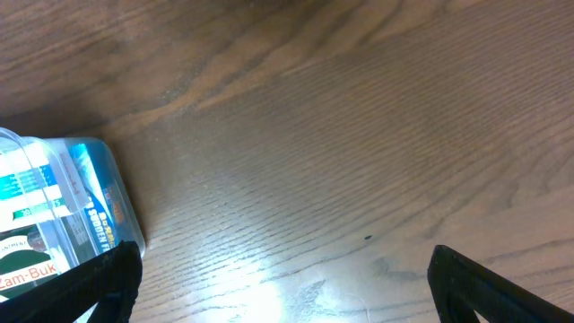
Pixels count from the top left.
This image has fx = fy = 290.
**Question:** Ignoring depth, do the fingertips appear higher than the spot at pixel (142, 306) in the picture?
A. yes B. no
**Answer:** A

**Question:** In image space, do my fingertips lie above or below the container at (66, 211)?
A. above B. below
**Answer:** B

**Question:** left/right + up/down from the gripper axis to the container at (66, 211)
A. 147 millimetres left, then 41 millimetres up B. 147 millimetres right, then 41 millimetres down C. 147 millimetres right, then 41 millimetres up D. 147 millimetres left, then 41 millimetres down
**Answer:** D

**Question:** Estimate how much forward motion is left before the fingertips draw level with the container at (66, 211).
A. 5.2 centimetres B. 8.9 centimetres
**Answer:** B

